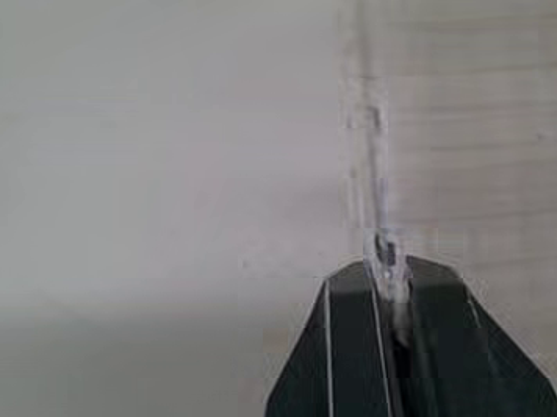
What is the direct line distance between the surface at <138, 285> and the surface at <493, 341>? About 127 millimeters.
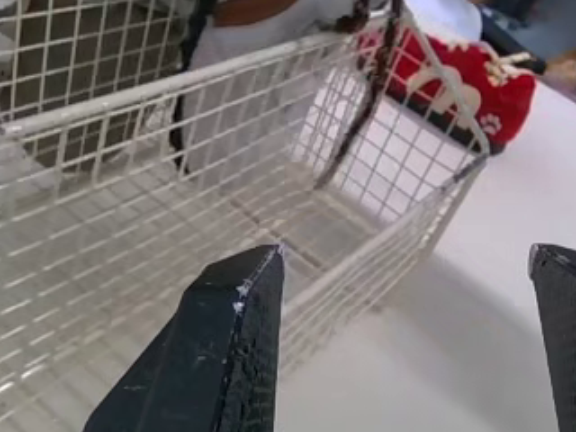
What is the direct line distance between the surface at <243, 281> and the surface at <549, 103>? About 692 millimeters.
